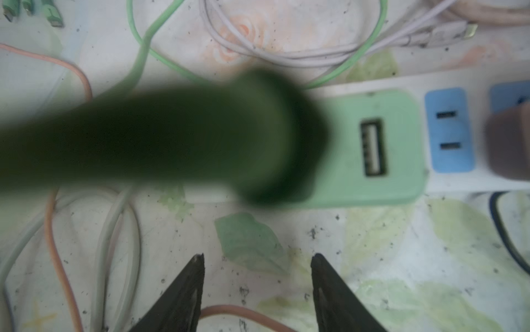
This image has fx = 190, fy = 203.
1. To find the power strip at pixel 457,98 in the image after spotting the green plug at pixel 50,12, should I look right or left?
right
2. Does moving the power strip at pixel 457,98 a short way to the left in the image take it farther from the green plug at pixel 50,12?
no
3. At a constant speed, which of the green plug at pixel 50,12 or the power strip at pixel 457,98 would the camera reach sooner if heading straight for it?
the power strip
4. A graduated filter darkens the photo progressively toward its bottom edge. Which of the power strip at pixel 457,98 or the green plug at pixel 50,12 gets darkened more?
the power strip
